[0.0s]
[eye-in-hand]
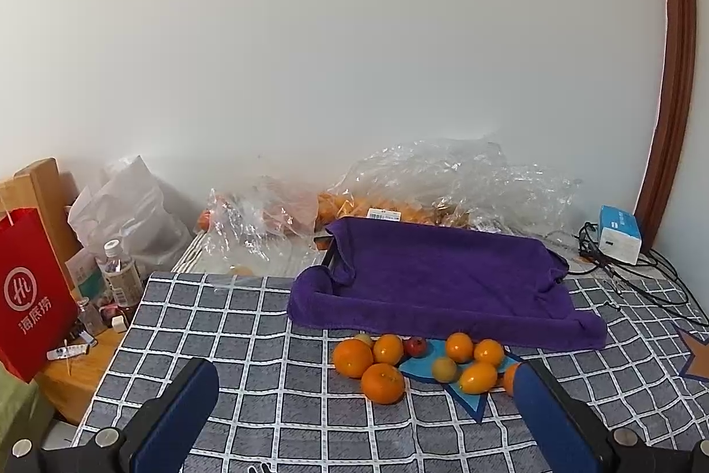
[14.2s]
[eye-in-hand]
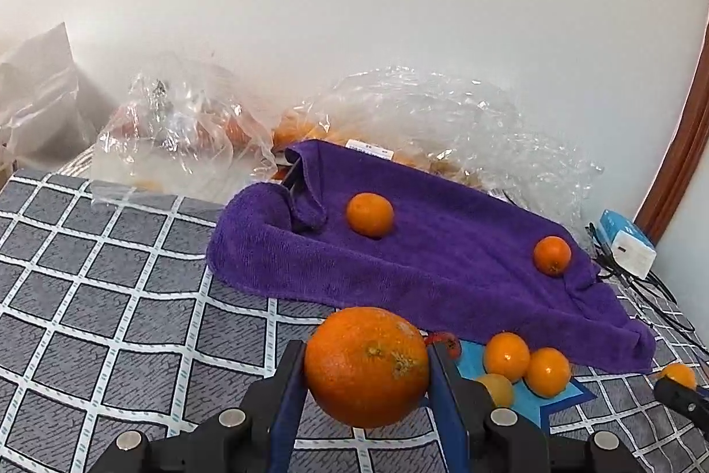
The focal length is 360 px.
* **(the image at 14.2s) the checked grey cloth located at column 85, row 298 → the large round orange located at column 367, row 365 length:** 0.171m.
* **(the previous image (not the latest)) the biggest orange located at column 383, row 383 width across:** 0.041m.
